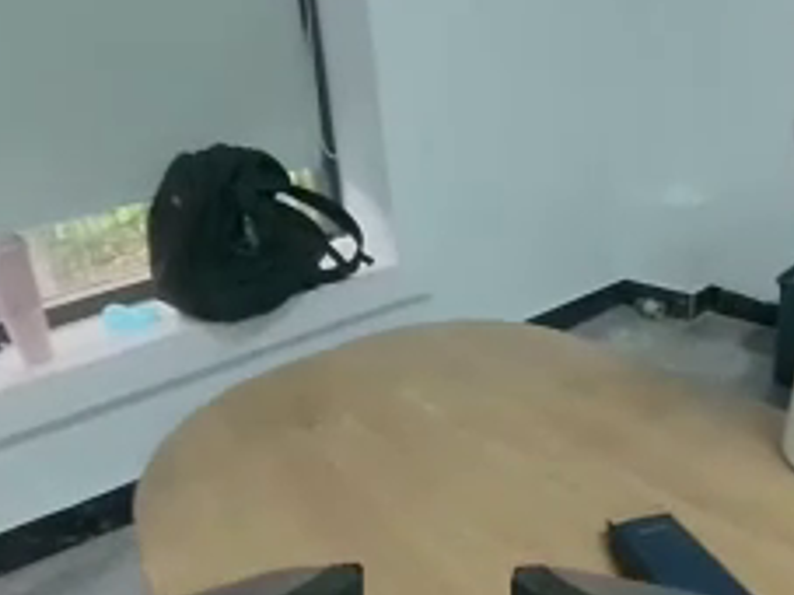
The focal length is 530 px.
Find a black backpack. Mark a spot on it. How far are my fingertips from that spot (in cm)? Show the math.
Where the fingertips would meet: pixel (402, 560), depth ≈ 10.7 cm
Black backpack: pixel (246, 232), depth ≈ 91.7 cm
Ahead = object depth − fingertip depth = 91.7 − 10.7 = 81.0 cm
Right of the fingertips ≈ -33.2 cm
Down from the fingertips ≈ -19.5 cm
Straight-line distance = √(ahead² + right² + down²) = √(81.0² + (-33.2)² + (-19.5)²) = 89.7 cm
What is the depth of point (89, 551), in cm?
92.7
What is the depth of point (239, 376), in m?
1.08
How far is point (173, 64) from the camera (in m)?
1.05
